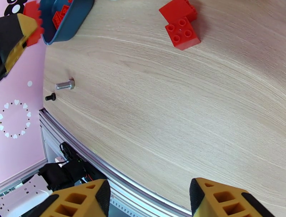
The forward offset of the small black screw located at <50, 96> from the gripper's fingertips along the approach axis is 303 mm.
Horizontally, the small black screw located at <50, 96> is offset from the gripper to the left.
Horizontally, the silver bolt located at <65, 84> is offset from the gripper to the left.
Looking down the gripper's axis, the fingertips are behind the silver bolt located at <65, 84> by 251 mm.
